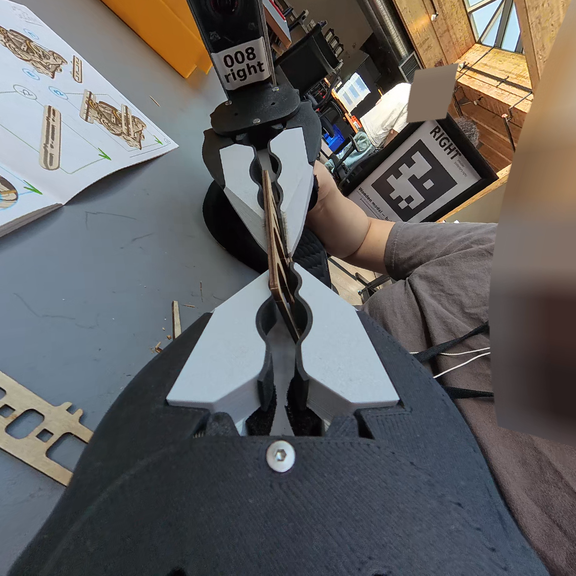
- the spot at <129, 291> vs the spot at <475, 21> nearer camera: spot at <129, 291>
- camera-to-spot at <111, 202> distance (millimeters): 168
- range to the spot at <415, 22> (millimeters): 4821
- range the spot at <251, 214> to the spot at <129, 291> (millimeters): 88
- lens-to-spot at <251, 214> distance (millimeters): 150
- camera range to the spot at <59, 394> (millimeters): 105
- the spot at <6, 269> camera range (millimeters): 112
